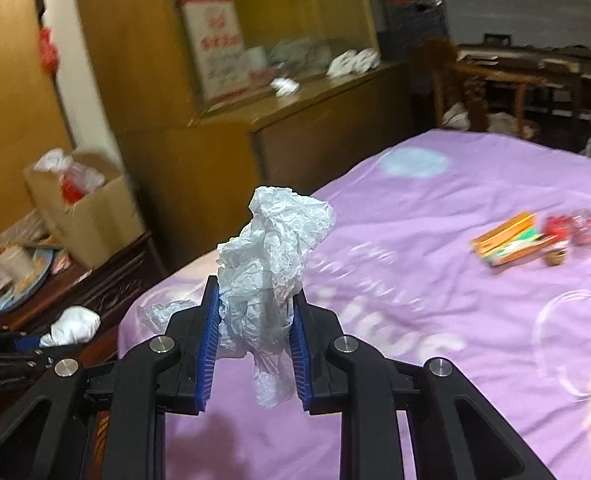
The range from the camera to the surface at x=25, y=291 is 0.557 meters.
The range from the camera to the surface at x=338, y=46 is 1.361 meters.
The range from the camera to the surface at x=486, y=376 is 0.229 meters.
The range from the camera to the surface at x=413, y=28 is 2.633 meters.
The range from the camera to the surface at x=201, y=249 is 0.806 meters.
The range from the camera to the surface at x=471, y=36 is 2.258 meters.
